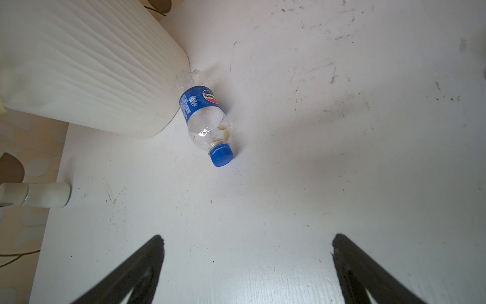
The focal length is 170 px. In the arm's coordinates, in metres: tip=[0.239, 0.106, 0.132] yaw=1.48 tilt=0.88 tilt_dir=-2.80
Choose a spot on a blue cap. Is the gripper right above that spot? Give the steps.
Blue cap: pixel (220, 153)
Going straight down, the gripper lands at: (296, 226)
Offset right in the picture ≈ -0.087 m
Offset up in the picture ≈ 0.084 m
Picture right, in the arm's axes = (cos(yaw), sin(yaw)) = (cos(1.48), sin(1.48)) = (0.091, 0.996)
Picture up, in the arm's axes = (-sin(yaw), cos(yaw)) = (-0.996, 0.091)
Move = offset right × picture right + offset up × picture up = -0.087 × (0.091, 0.996) + 0.084 × (-0.996, 0.091) = (-0.092, -0.079) m
New position = tip + move = (0.239, 0.106) + (-0.092, -0.079) = (0.147, 0.027) m
Length of the move = √((-0.092)² + (-0.079)²) = 0.121 m
Lined up (within 0.02 m)? 0.121 ≥ 0.02, so no
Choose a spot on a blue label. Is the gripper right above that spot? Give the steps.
Blue label: pixel (198, 97)
Going straight down, the gripper lands at: (296, 226)
Offset right in the picture ≈ -0.115 m
Offset up in the picture ≈ 0.161 m
Picture right, in the arm's axes = (cos(yaw), sin(yaw)) = (cos(1.48), sin(1.48)) = (0.091, 0.996)
Picture up, in the arm's axes = (-sin(yaw), cos(yaw)) = (-0.996, 0.091)
Move = offset right × picture right + offset up × picture up = -0.115 × (0.091, 0.996) + 0.161 × (-0.996, 0.091) = (-0.171, -0.100) m
New position = tip + move = (0.239, 0.106) + (-0.171, -0.100) = (0.068, 0.006) m
Length of the move = √((-0.171)² + (-0.100)²) = 0.198 m
Lined up (within 0.02 m)? 0.198 ≥ 0.02, so no
